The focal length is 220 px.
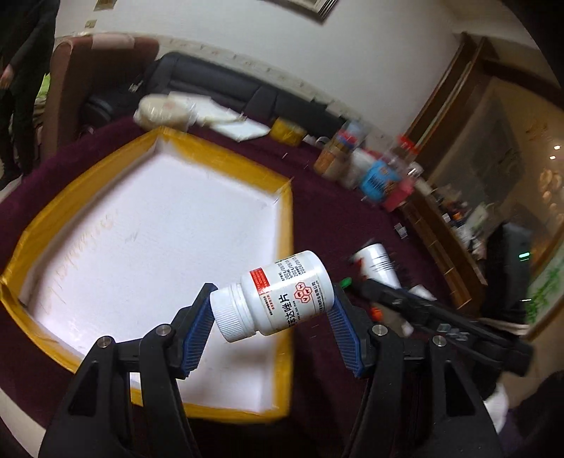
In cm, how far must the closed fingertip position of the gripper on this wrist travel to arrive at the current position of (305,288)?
3.9

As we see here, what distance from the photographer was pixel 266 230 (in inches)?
11.51

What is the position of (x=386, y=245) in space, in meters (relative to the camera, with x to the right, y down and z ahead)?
(0.278, 0.034, 0.471)

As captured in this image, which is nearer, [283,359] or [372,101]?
[283,359]

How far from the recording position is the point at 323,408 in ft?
0.492

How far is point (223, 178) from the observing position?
1.082ft

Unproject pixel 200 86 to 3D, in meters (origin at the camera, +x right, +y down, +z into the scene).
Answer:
(-0.501, -1.025, 1.229)

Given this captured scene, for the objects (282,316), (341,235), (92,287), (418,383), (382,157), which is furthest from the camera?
(382,157)

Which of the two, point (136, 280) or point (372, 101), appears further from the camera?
point (372, 101)

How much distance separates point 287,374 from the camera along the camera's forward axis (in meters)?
0.136

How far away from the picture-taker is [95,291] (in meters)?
0.132

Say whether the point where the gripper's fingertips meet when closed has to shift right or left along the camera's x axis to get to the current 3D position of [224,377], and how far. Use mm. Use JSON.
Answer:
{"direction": "left", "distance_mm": 37}

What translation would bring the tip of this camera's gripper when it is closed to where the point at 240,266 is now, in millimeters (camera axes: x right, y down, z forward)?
(-32, 3, 100)

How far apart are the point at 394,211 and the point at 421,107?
159.1cm

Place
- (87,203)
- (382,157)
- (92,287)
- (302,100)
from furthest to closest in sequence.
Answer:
(302,100) → (382,157) → (87,203) → (92,287)

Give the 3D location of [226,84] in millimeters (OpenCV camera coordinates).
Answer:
(-311, -1030, 1248)

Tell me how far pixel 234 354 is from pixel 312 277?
0.113m

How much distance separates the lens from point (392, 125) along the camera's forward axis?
160.1 cm

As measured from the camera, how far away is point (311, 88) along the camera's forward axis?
4.821 feet

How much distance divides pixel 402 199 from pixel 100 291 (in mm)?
771

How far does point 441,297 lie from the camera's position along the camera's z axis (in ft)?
1.311

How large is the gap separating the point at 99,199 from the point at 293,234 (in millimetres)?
267

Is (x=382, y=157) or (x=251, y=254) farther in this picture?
(x=382, y=157)

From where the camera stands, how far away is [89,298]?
125mm

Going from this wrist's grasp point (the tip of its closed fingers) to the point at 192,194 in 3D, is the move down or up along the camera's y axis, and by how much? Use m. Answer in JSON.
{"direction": "up", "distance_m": 0.084}

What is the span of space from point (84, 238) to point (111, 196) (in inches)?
2.67

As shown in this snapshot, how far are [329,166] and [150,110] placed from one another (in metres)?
0.448
